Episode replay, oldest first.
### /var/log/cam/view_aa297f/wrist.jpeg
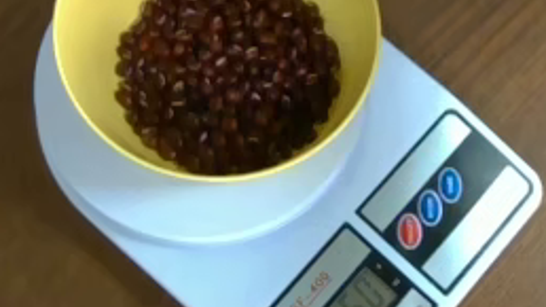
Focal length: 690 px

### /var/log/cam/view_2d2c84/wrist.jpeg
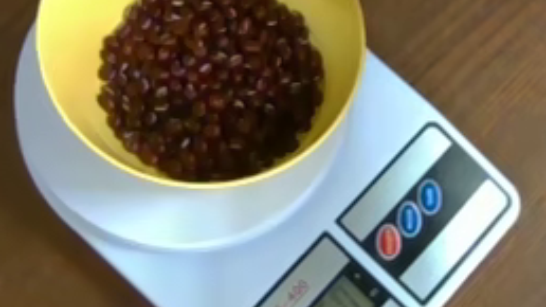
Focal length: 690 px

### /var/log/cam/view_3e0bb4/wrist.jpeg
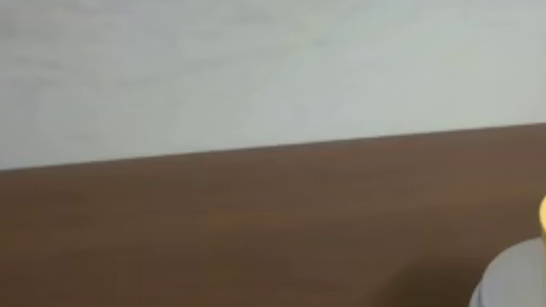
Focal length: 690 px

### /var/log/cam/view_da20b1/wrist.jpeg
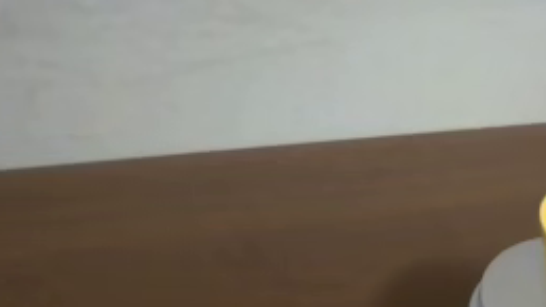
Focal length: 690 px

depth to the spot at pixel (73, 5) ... 57.2 cm
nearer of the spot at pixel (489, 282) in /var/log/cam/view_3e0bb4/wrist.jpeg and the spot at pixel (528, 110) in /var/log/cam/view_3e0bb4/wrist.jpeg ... The spot at pixel (489, 282) in /var/log/cam/view_3e0bb4/wrist.jpeg
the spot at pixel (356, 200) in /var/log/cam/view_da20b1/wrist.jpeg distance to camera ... 53.8 cm
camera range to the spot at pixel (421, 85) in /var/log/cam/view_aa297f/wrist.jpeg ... 32.1 cm
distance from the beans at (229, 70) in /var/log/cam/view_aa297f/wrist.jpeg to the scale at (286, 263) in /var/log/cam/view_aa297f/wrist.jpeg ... 8.5 cm
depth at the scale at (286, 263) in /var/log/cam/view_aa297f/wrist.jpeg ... 29.8 cm
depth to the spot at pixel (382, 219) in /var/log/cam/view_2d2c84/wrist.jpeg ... 30.8 cm
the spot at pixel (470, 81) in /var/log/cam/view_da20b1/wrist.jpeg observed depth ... 64.5 cm
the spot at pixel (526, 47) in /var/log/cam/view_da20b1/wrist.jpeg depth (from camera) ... 63.9 cm
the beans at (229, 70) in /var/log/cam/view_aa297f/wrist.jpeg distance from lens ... 29.3 cm
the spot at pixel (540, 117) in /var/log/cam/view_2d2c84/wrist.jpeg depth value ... 34.7 cm
